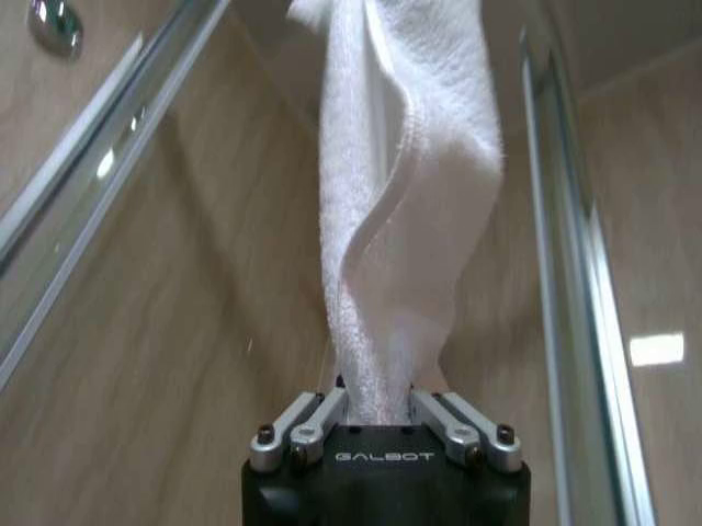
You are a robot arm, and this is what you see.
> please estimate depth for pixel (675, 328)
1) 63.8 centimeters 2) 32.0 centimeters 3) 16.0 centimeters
1
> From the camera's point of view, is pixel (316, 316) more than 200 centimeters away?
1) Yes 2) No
2
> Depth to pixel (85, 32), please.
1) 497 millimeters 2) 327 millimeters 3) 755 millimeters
3
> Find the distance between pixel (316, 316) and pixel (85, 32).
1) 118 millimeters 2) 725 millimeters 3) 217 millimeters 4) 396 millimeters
2
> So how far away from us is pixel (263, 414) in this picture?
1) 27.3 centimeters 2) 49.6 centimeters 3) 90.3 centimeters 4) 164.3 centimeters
3
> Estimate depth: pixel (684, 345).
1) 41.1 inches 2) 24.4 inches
2
